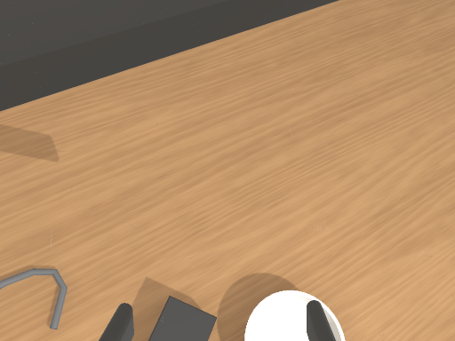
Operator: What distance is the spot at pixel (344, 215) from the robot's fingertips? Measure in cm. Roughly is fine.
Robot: 27
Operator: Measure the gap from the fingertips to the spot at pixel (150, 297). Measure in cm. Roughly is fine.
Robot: 19
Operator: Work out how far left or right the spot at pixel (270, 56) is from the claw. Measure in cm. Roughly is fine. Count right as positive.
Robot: 5
